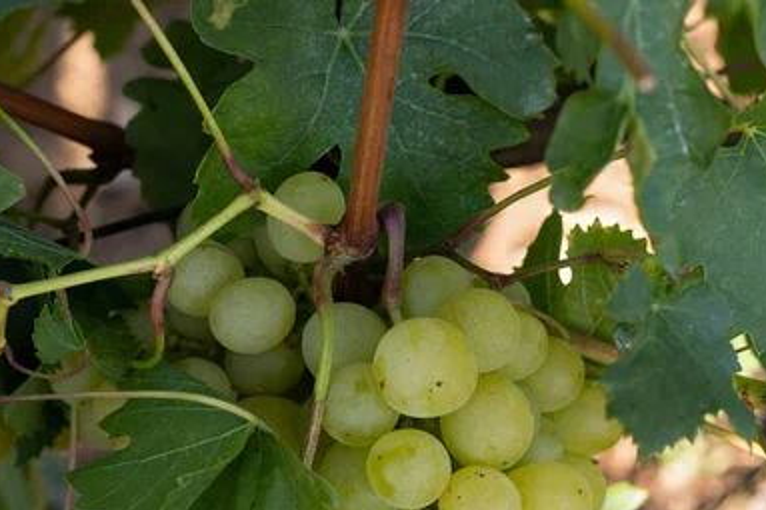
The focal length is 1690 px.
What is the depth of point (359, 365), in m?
0.28
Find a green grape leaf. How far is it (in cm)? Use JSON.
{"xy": [203, 477], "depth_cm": 28.0}
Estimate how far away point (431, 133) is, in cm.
29.0
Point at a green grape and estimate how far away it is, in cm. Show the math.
Location: (425, 369)
Edges: (375, 351), (475, 385)
Apparent span = sqrt((475 - 375)^2 + (385 - 351)^2) = 106 px
Physical span ≈ 1.7 cm
Depth = focal length * physical span / apparent span = 1690 * 1.7 / 106 = 27.1 cm
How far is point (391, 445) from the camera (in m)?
0.28
